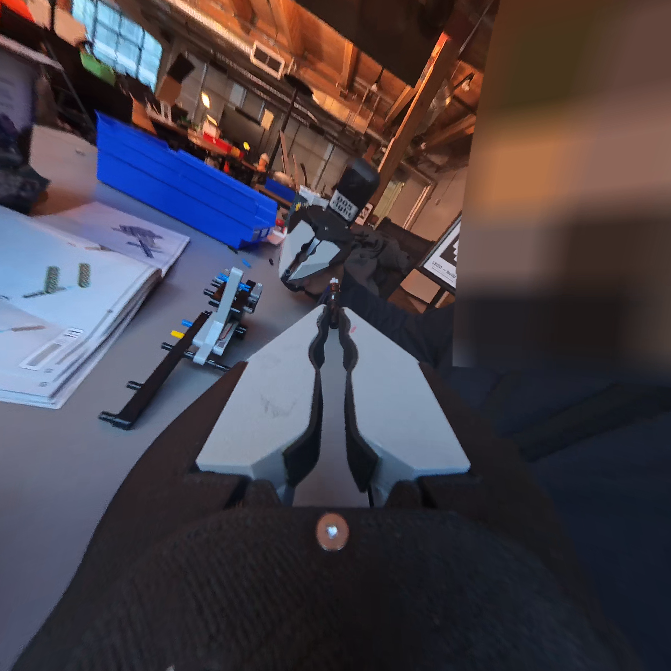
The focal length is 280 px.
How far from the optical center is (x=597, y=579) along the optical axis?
0.635 feet

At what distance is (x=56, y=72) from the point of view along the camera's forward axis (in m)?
2.366

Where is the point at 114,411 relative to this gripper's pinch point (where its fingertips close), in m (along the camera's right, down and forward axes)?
(-0.130, 0.060, 0.014)

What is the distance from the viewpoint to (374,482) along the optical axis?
2.93 inches

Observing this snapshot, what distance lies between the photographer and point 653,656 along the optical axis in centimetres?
16.3

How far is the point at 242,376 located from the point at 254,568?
0.053 m

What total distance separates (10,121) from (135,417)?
29.4 centimetres

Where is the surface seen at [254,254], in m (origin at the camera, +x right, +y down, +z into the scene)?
(-0.167, -0.167, 0.584)

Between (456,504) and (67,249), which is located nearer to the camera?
(456,504)

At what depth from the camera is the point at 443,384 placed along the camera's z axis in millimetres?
87

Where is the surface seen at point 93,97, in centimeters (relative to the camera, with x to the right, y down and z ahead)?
(-180.0, -177.1, 209.3)

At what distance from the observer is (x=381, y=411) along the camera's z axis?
7.8 centimetres

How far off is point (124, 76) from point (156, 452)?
14.130ft

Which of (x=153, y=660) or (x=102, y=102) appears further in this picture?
(x=102, y=102)

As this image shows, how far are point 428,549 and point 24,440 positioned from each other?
18.5 cm

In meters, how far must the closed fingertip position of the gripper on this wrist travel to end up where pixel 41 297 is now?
0.215

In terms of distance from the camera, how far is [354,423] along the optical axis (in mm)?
75

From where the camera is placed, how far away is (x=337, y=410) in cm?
27.2

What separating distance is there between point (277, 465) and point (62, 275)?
10.33 inches

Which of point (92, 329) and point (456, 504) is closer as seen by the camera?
point (456, 504)

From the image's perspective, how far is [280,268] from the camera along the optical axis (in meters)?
0.309

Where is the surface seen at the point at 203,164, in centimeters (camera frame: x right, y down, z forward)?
(-30.9, -40.0, 66.0)

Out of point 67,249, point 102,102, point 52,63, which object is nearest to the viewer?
point 67,249

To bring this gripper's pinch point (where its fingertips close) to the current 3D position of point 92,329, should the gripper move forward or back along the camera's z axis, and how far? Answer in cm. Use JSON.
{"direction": "forward", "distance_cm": 5.0}

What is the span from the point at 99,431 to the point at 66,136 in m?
0.885

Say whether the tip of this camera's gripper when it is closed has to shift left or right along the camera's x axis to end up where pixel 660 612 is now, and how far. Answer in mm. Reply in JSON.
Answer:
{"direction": "right", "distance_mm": 194}

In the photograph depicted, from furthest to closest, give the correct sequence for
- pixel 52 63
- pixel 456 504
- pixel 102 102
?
pixel 102 102 → pixel 52 63 → pixel 456 504
